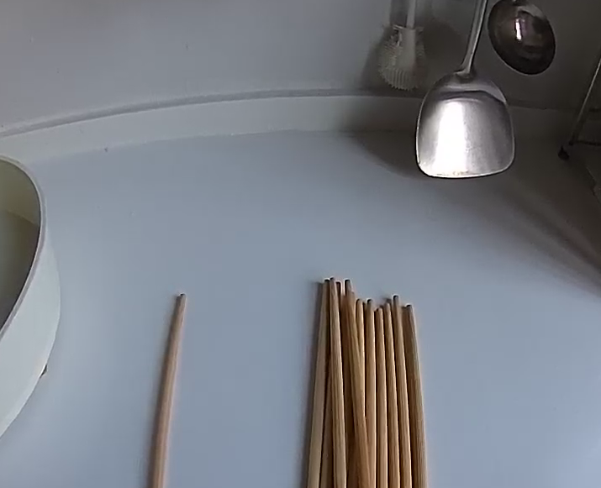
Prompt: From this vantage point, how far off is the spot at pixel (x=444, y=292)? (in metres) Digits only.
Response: 0.373

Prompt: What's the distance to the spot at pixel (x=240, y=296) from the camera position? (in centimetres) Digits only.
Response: 36.9

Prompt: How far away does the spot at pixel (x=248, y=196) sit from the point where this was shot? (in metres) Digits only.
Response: 0.441

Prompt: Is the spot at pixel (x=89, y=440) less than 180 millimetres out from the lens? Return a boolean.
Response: false

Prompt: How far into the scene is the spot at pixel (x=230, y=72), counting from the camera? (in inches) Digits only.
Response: 18.5

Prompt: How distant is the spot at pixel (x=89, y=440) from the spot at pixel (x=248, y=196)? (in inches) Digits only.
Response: 9.4

